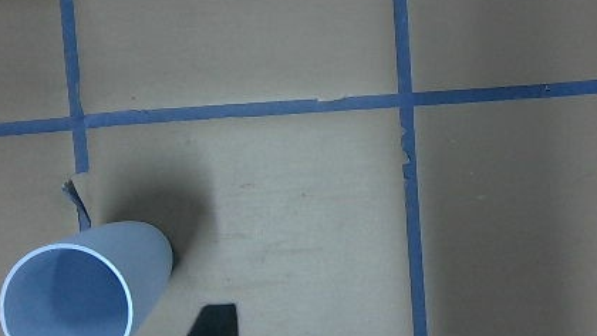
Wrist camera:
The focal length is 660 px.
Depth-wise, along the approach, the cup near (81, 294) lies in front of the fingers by 28.3 cm.
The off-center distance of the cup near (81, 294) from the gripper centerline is 22.4 cm to the left.
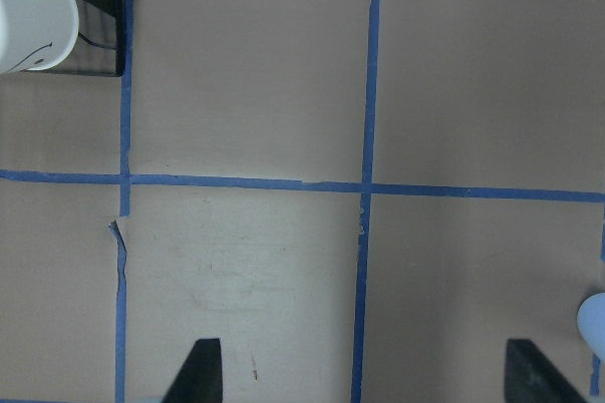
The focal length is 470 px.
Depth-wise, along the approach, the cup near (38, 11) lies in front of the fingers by 19.6 cm.
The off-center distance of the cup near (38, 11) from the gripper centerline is 22.2 cm to the left.
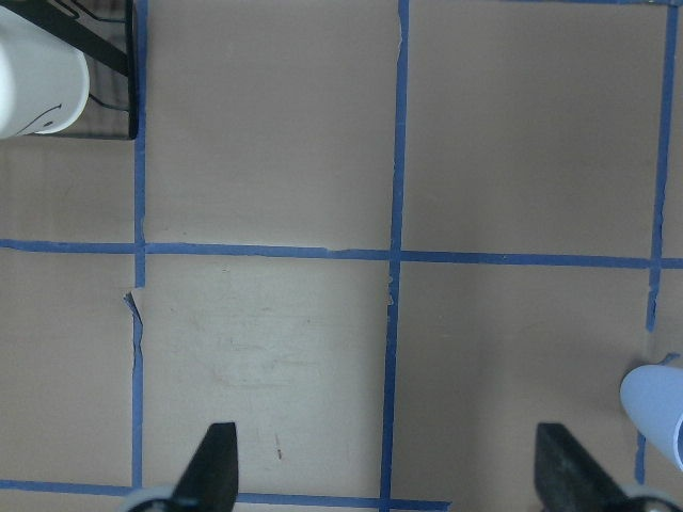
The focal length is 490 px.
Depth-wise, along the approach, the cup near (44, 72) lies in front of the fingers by 19.6 cm.
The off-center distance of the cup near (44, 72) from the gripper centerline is 22.0 cm to the left.
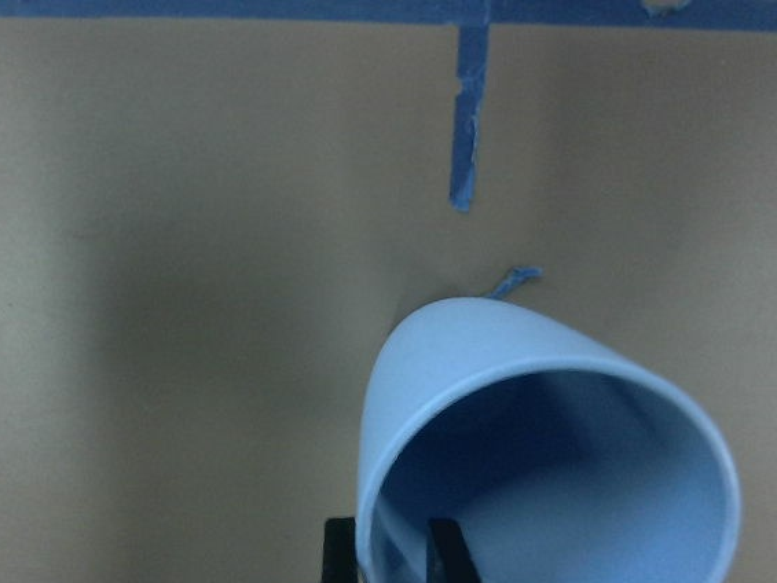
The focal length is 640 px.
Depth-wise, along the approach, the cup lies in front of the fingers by 2.6 cm.
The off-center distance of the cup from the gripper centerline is 5.8 cm to the right.
